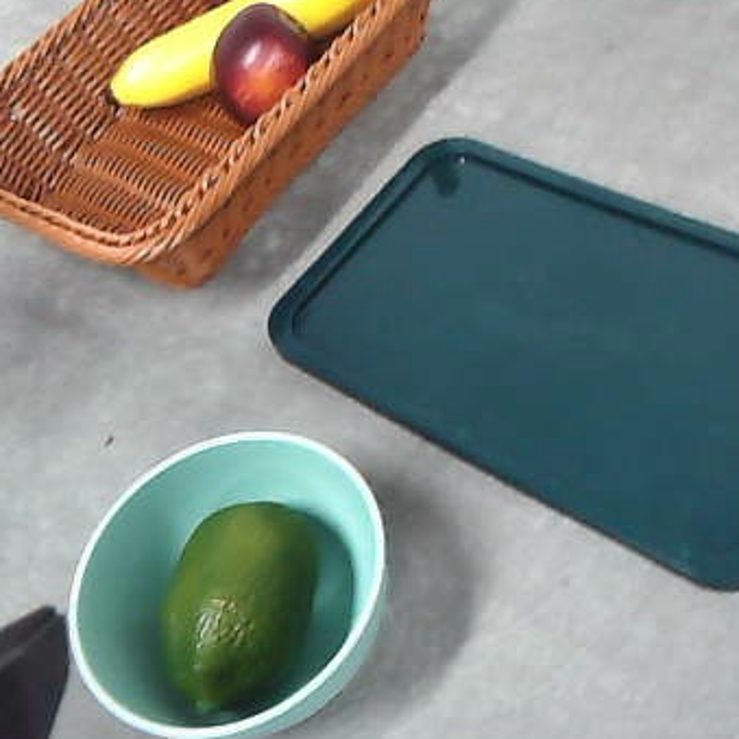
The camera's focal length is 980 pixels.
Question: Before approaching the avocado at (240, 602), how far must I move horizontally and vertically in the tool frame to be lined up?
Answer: The in-plane displacement from the gripper axis to the avocado at (240, 602) amounts to 7.0 centimeters left and 12.8 centimeters down.

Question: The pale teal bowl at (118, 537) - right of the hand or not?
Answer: no

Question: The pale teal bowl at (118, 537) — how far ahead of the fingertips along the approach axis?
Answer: About 23.3 centimeters along the axis.

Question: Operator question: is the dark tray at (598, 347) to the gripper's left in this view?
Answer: no

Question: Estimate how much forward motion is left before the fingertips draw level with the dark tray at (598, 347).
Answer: 31.7 centimeters from the fingertips.

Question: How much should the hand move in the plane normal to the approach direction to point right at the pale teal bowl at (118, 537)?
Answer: The alignment correction needed for the pale teal bowl at (118, 537) in gripper coordinates is 12.1 centimeters left and 11.6 centimeters down.

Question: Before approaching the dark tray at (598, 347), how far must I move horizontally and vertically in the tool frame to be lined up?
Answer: In the tool frame, pointing the fingers straight at the dark tray at (598, 347) calls for a shift of 7.6 centimeters right and 6.6 centimeters down.

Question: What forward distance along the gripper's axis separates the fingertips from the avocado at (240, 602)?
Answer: The avocado at (240, 602): 20.6 centimeters.

